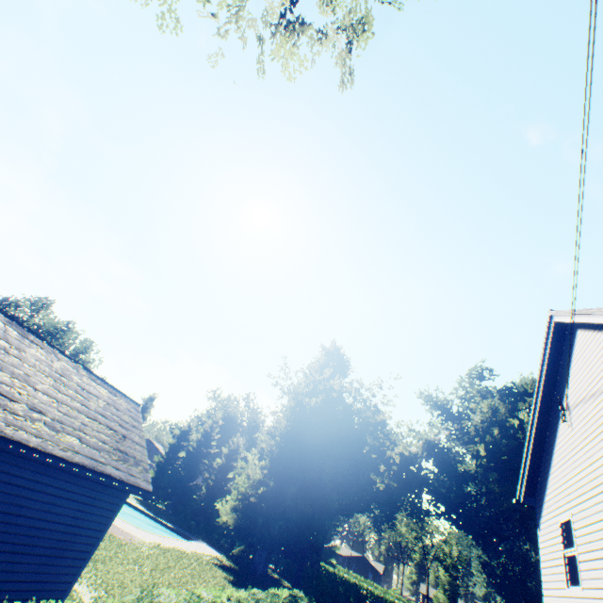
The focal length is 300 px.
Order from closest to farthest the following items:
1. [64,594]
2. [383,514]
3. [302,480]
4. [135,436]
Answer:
[64,594]
[135,436]
[302,480]
[383,514]

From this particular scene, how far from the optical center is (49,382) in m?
8.34

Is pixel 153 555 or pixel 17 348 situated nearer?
pixel 17 348

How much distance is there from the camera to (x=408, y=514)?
47.0 metres

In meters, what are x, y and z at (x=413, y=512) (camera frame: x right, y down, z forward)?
(16.73, 31.56, 45.19)

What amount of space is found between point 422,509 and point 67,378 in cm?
5310

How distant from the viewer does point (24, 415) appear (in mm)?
7000

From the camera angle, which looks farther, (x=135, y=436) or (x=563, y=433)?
(x=135, y=436)

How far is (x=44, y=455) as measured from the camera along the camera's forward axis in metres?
7.07

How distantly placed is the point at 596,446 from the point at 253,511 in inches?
1102

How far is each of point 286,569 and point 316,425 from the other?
19.7m

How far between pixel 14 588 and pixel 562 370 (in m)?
15.7

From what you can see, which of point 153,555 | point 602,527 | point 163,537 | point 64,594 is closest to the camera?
point 602,527

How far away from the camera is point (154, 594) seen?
24.8ft

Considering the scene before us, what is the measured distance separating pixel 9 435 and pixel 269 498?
25.7 meters

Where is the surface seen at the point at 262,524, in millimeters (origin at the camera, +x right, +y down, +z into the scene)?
(-3502, 19955, 27000)

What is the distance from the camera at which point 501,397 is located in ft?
134

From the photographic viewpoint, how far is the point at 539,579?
4288cm

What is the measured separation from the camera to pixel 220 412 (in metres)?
66.0

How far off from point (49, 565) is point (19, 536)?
1.39 meters

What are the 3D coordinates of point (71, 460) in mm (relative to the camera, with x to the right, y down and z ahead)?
(-5757, 3968, 7535)

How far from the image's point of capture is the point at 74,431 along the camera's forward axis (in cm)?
820
